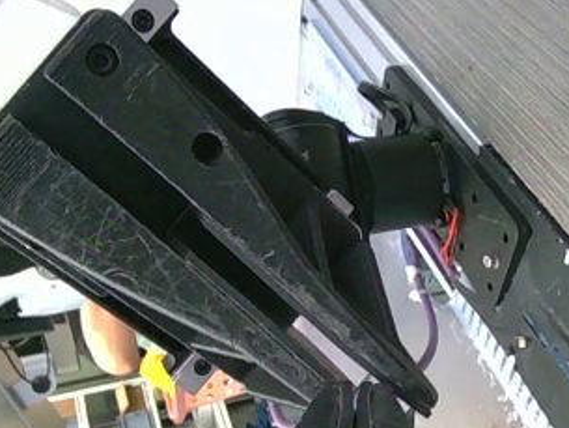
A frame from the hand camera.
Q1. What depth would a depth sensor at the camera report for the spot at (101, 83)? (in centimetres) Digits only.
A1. 19

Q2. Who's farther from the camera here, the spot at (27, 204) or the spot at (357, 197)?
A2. spot at (357, 197)

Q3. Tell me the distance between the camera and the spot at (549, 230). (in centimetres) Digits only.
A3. 40

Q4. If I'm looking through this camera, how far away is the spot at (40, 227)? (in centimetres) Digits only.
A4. 18

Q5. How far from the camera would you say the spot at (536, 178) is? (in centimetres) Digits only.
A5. 40

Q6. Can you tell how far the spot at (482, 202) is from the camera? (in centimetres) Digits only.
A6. 45

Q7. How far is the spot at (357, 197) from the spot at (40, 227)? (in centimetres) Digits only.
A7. 30

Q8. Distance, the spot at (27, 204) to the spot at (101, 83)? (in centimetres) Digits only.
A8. 3

